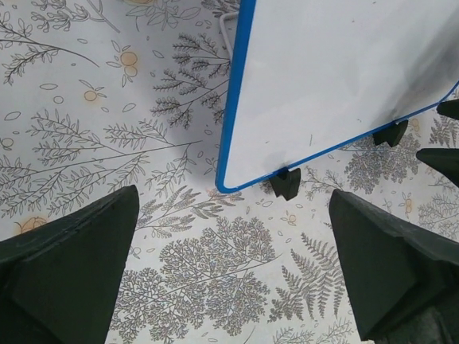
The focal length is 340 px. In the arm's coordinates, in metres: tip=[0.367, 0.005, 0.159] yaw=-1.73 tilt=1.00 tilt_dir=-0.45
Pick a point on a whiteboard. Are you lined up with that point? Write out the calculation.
Whiteboard: pixel (364, 37)
Where the gripper would land if it went straight down: (163, 190)
Offset right in the image: about 0.097 m
Offset up in the image: about 0.099 m
Image right, in the arm's axes = (cos(yaw), sin(yaw)) = (cos(-1.73), sin(-1.73)) = (-0.159, -0.987)
Image up, in the arm's axes = (-sin(yaw), cos(yaw)) = (0.987, -0.159)
Move = offset right * image right + offset up * image up = 0.097 * (-0.159, -0.987) + 0.099 * (0.987, -0.159) = (0.082, -0.111) m
Target = tip + move = (0.367, 0.005) + (0.082, -0.111) = (0.449, -0.106) m
Length of the move = sqrt(0.082^2 + (-0.111)^2) = 0.138 m
Lined up (within 0.02 m)? 0.138 >= 0.02, so no
